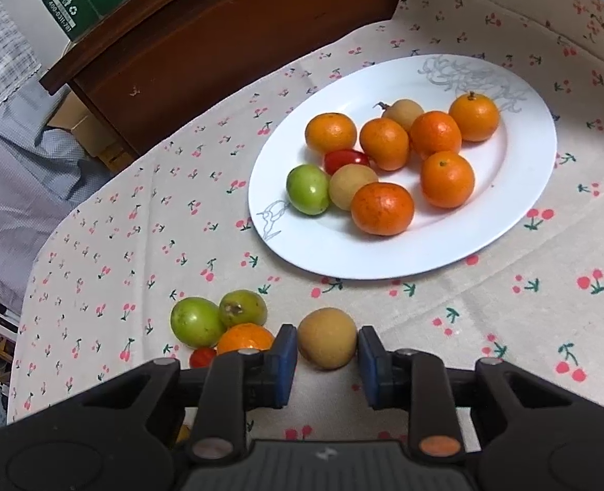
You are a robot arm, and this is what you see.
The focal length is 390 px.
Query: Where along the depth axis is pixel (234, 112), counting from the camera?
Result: Approx. 15.0in.
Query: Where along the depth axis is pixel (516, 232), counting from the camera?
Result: Approx. 6.7in.
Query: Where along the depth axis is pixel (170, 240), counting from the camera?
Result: Approx. 11.9in.
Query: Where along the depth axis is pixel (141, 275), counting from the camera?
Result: Approx. 11.5in.
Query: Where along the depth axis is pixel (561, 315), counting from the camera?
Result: Approx. 5.4in.
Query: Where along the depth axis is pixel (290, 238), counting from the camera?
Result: Approx. 8.8in.
